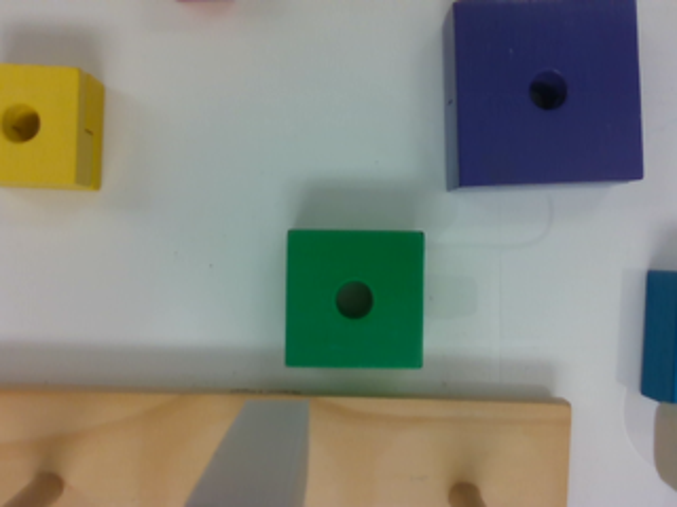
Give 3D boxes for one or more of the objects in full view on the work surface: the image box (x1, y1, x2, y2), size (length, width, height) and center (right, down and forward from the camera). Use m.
1. green block: [286, 230, 425, 368], [0.057, 0.056, 0.030], [0.007, 0.019, 0.284] m

